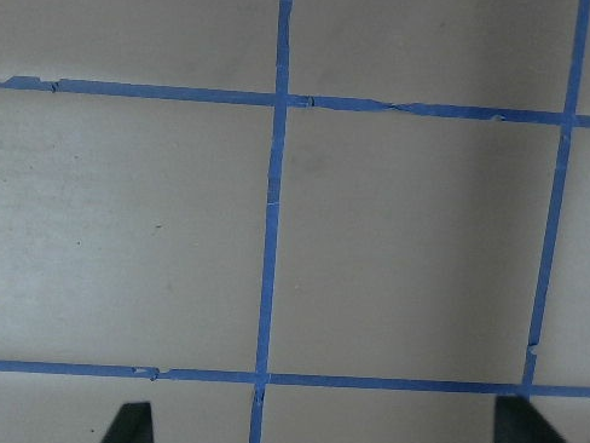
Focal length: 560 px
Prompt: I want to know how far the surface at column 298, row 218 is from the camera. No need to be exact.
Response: Its depth is about 0.47 m.

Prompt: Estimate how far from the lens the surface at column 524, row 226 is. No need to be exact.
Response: The depth is 0.48 m.

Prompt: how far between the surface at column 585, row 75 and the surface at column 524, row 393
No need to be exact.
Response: Looks like 0.28 m.

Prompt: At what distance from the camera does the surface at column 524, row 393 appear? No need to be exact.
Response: Depth: 0.51 m.

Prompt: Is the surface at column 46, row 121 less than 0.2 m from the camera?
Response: No.

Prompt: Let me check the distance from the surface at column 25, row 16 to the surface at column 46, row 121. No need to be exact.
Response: Best guess: 0.08 m.

